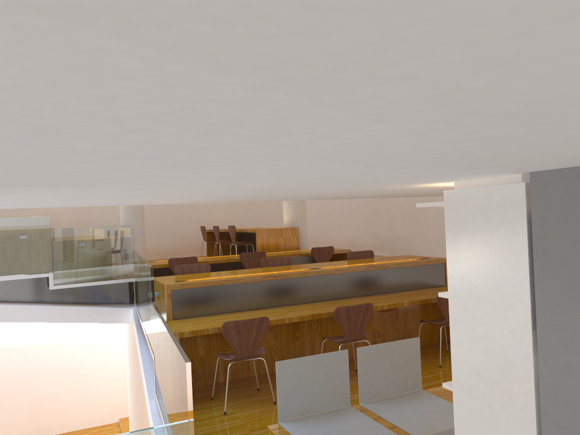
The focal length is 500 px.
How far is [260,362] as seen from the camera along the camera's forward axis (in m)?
4.70

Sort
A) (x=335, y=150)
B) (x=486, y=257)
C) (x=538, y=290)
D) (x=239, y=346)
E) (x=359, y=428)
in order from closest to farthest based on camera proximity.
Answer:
(x=335, y=150), (x=538, y=290), (x=486, y=257), (x=359, y=428), (x=239, y=346)

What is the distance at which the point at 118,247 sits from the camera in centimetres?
721

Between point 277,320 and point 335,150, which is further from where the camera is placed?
point 277,320

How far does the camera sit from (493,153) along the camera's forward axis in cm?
92

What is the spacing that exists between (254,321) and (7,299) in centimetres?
454

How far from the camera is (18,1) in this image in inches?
8.8

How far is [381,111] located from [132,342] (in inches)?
366

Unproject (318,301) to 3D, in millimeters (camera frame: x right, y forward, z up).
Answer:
(280, 5016, -840)

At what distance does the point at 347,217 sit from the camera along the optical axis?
10416 millimetres

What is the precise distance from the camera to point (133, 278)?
7300 millimetres

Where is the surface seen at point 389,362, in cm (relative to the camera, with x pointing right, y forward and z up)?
(61, 305, -88)

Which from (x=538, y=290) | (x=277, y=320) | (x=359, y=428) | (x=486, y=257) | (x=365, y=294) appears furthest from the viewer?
(x=365, y=294)

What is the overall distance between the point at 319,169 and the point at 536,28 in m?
0.78

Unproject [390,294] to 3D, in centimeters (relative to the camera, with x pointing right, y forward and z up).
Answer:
(106, 528, -81)

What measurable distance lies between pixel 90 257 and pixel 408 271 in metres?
4.36

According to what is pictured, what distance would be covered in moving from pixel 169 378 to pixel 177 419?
0.37 m

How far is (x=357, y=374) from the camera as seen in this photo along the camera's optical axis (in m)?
4.59

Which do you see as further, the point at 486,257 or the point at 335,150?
the point at 486,257

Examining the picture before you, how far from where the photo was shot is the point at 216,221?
1161 cm

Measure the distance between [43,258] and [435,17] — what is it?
7339mm

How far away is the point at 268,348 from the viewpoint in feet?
15.5

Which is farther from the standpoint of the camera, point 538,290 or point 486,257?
point 486,257
